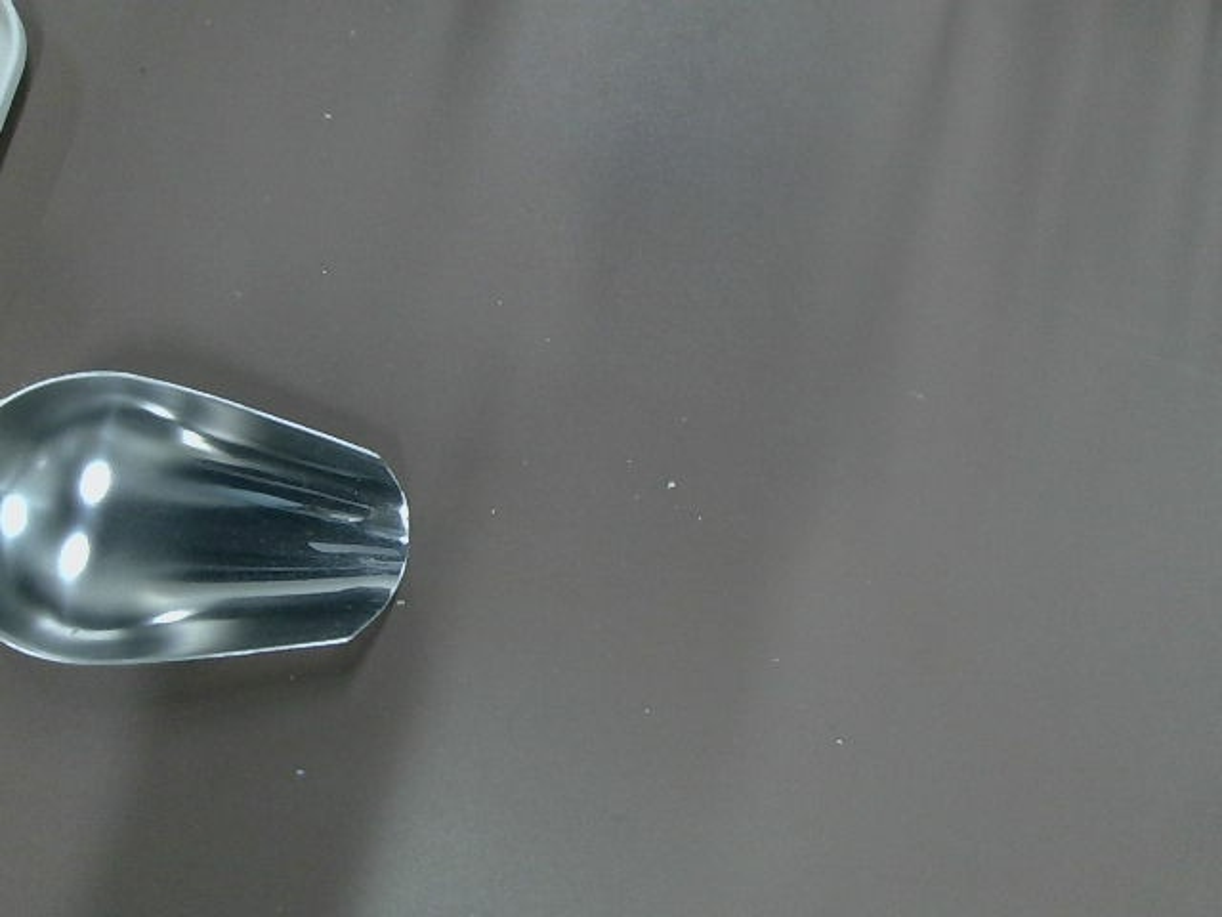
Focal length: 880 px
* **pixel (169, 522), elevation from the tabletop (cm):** 2.0
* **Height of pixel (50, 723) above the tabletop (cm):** 0.0
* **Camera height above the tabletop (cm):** 34.9
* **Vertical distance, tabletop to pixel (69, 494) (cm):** 2.5
